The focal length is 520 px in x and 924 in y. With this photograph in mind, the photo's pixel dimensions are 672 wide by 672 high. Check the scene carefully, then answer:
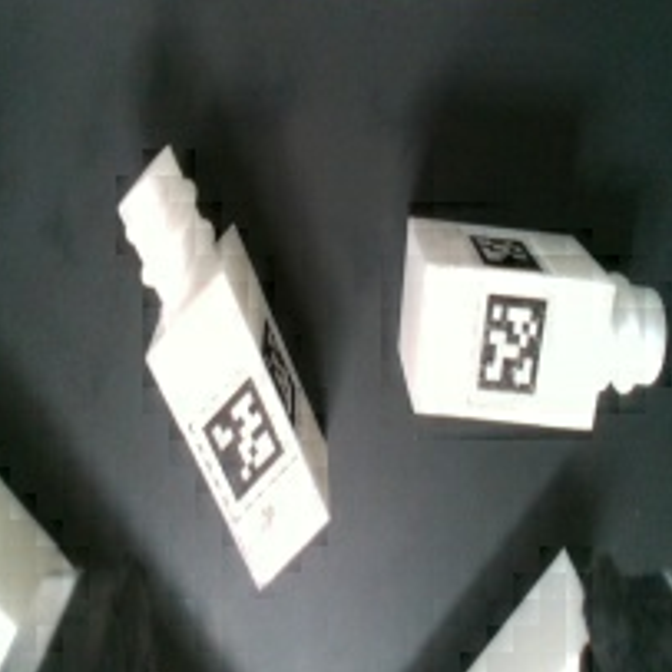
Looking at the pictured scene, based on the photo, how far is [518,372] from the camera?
0.176 m

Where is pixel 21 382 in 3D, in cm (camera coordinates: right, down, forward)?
(-11.8, 1.0, 19.6)

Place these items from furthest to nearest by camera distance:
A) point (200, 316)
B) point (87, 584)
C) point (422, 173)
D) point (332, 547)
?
point (332, 547) > point (422, 173) > point (200, 316) > point (87, 584)

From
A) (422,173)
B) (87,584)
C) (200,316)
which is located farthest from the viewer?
(422,173)

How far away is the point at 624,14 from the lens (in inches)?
7.14

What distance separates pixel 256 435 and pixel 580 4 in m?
0.138

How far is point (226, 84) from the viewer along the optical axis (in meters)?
0.177

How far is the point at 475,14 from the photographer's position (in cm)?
17.8

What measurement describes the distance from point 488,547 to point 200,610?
0.409 feet

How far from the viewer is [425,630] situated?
234 mm

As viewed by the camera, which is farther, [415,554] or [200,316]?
[415,554]

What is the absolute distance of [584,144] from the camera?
0.625 feet

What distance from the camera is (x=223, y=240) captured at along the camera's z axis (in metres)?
0.180

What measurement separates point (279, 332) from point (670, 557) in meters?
0.183

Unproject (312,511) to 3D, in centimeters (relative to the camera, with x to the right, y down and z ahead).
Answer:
(-0.8, 3.4, 18.1)

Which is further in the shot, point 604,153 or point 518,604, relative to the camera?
point 518,604

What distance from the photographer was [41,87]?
173mm

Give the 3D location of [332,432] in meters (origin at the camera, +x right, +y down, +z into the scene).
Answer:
(-0.001, 0.022, 0.209)

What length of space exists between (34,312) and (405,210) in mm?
137

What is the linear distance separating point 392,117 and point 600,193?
80 millimetres

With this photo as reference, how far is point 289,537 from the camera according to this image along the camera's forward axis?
182 mm

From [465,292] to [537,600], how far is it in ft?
0.345

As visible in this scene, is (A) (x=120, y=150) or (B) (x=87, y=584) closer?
(B) (x=87, y=584)
